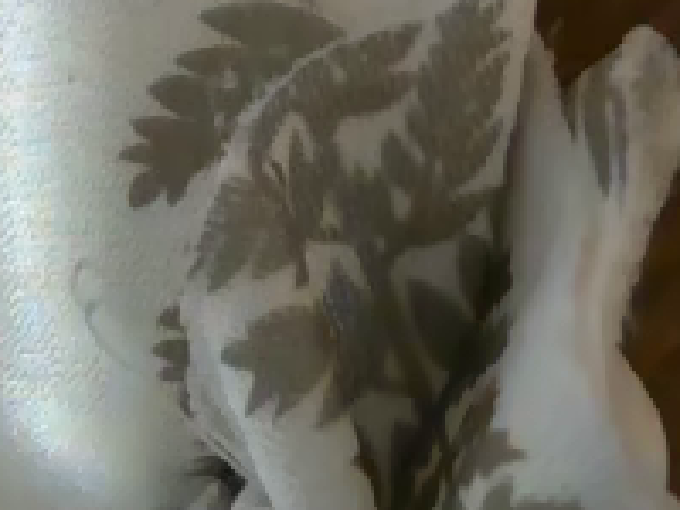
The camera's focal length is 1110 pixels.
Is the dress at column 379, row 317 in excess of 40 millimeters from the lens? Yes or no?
Yes

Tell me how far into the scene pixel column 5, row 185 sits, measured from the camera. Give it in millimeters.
The estimated depth of pixel column 5, row 185 from the camera is 93 millimeters.

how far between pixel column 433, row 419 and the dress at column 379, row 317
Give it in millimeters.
From pixel column 433, row 419 to the dress at column 379, row 317 it is 9 millimeters.

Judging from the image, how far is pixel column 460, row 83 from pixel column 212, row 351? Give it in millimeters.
The segment joining pixel column 460, row 83 and pixel column 212, row 351 has a length of 27 millimeters.

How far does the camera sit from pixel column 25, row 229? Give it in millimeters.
Along the camera's viewing axis, pixel column 25, row 229 is 94 millimeters out.

